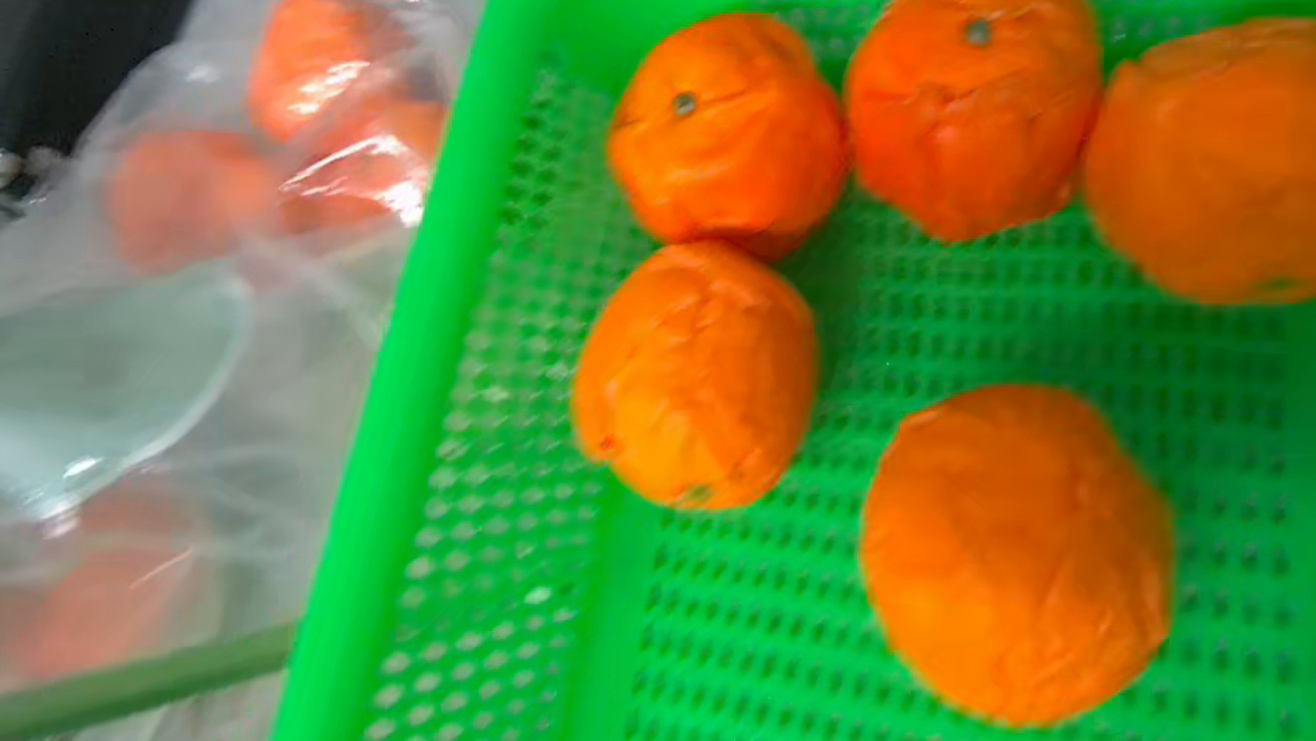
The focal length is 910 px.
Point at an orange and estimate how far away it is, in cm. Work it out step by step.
Position in the image: (1016, 530)
Edges: (860, 555), (1173, 555)
Span in the image = 1173 - 860 = 313 px
Physical span ≈ 6.6 cm
Distance from the camera = focal length * physical span / span in the image = 910 * 6.6 / 313 = 19.2 cm
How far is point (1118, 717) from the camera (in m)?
0.229
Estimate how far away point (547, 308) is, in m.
0.284
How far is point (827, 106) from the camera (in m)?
0.271
